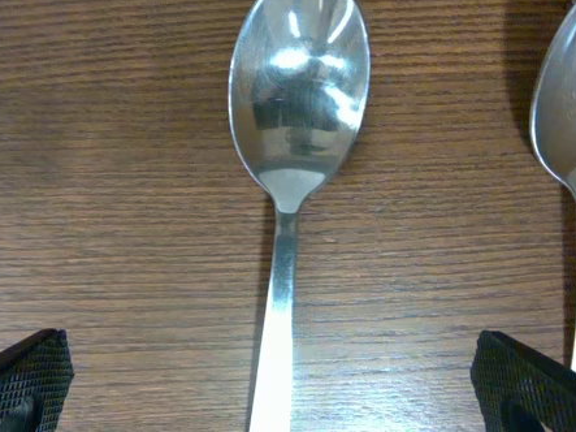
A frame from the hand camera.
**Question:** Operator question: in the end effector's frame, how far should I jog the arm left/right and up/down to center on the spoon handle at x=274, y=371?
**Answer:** right by 3 millimeters / down by 46 millimeters

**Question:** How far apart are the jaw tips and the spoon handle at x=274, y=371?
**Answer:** 60 millimeters

